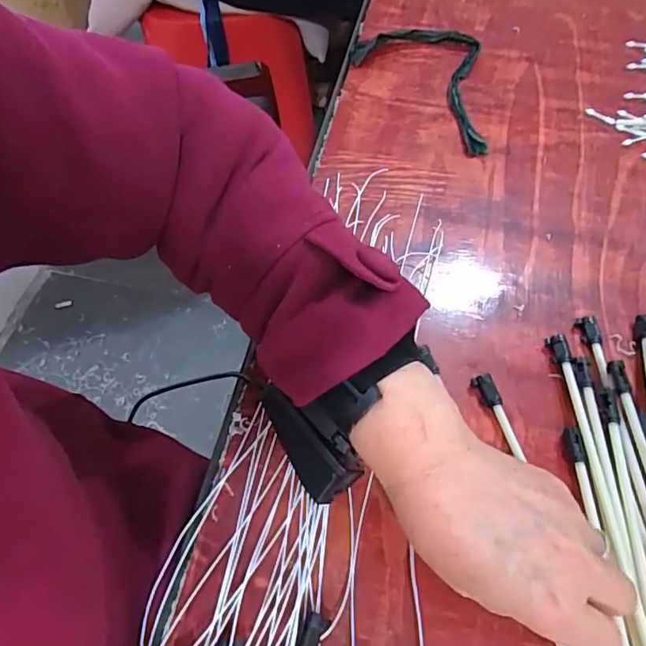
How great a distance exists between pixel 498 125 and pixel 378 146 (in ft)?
0.416

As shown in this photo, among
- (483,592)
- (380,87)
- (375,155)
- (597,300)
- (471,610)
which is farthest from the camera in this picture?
(380,87)

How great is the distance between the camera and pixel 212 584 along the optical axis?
29.5cm

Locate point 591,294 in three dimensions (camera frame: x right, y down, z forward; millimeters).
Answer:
(214, -23, 402)

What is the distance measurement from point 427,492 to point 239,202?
16.8 centimetres

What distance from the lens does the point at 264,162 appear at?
0.264m

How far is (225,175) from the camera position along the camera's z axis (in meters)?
0.260

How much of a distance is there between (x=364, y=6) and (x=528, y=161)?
0.920 feet

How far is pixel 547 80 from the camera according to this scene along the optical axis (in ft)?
1.773

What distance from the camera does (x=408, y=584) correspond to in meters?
0.298

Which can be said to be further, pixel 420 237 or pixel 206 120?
pixel 420 237

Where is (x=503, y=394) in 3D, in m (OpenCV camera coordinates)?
(0.127, 0.050, 0.358)

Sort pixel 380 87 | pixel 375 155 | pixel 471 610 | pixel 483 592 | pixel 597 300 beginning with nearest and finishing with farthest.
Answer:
pixel 483 592 < pixel 471 610 < pixel 597 300 < pixel 375 155 < pixel 380 87

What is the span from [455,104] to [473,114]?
0.066 feet

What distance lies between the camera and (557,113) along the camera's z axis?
0.515m

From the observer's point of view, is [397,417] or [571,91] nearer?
[397,417]

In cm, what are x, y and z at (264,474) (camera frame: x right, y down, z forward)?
(-3.7, 9.5, 32.9)

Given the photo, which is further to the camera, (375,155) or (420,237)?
(375,155)

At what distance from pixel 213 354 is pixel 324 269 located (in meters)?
0.854

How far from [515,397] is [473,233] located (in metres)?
0.147

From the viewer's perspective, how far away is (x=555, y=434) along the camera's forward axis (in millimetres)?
342

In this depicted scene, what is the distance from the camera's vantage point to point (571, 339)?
0.381 meters

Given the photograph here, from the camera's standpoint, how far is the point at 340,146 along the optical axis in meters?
0.484
